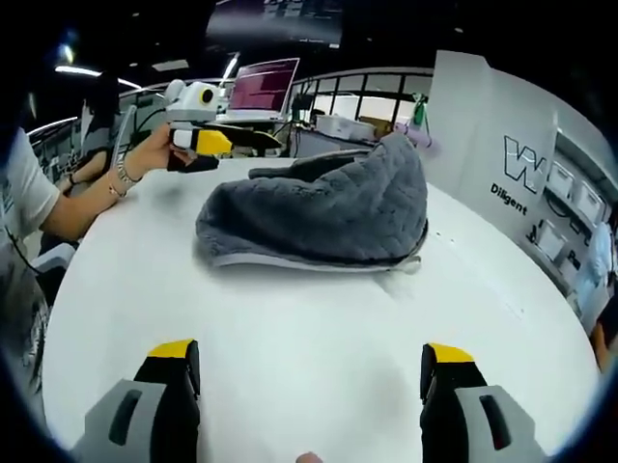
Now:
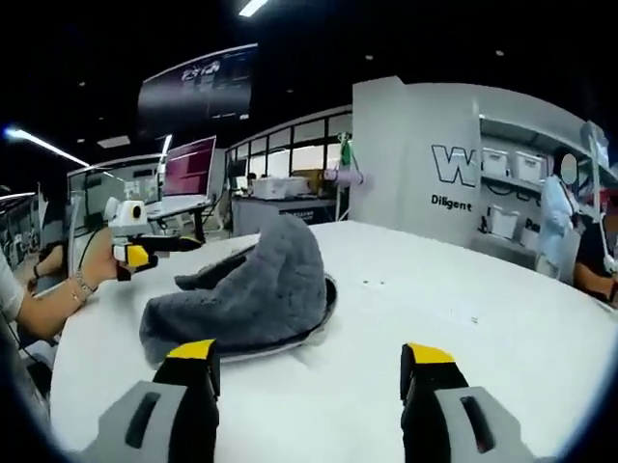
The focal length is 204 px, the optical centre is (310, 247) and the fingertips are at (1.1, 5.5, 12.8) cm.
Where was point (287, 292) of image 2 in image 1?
[389, 209]
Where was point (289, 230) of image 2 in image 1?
[405, 147]
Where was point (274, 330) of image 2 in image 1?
[366, 246]
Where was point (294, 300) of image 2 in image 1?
[396, 218]
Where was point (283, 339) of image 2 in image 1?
[374, 259]
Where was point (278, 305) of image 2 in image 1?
[377, 220]
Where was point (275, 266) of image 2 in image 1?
[388, 176]
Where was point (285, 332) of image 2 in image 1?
[377, 251]
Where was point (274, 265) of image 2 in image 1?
[388, 175]
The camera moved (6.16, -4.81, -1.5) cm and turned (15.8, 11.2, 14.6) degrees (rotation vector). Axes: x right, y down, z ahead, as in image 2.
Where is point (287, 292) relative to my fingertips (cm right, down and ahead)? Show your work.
Same point in image 1: (389, 209)
Lens distortion: too large to triangulate
Depth ~ 22.1 cm
Right of the camera ~ -2.6 cm
Down from the camera ~ 5.0 cm
Offset = (right, down, depth) - fingertips = (-2.6, 5.0, 22.1) - (1.1, 5.5, 12.8) = (-3.7, -0.5, 9.3) cm
Between the fingers? no
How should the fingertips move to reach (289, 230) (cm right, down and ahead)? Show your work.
Same point in image 1: (405, 147)
Lens distortion: too large to triangulate
Depth ~ 22.9 cm
Right of the camera = (x - centre x) * depth / focal length = (289 - 310) * 22.9 / 204 = -2.4 cm
Down from the camera = (y - centre y) * depth / focal length = (230 - 247) * 22.9 / 204 = -1.9 cm
Offset = (right, down, depth) - fingertips = (-2.4, -1.9, 22.9) - (1.1, 5.5, 12.8) = (-3.5, -7.4, 10.1) cm
Between the fingers? no
